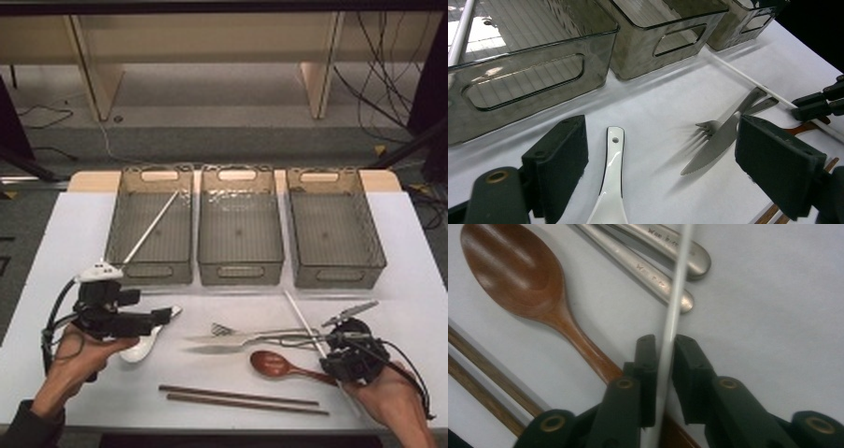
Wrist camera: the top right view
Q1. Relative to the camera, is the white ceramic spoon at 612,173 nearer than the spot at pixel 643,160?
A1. Yes.

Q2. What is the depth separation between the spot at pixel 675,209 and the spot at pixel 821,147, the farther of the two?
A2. Roughly 106 mm.

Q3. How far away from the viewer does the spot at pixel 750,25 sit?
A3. Roughly 316 mm.

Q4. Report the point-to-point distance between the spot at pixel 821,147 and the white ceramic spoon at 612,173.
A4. Roughly 303 mm.

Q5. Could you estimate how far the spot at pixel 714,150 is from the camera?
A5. Roughly 202 mm.

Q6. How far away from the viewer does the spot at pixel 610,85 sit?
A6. Roughly 233 mm.

